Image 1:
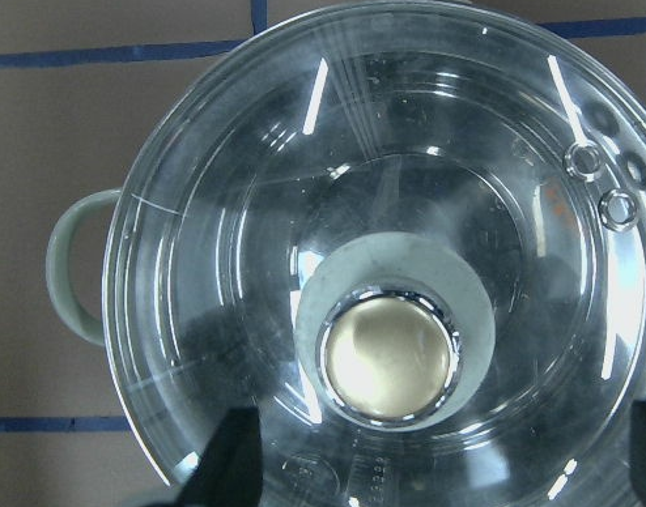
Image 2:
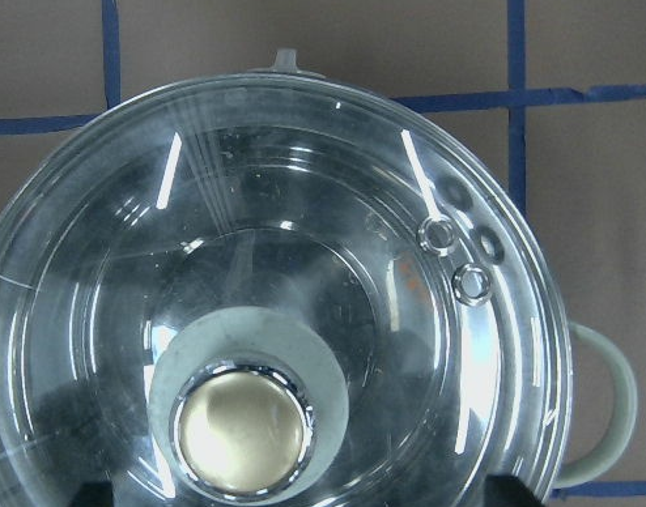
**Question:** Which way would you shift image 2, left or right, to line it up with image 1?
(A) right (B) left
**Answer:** (A) right

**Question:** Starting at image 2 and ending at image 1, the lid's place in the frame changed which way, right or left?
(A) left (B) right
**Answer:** (B) right

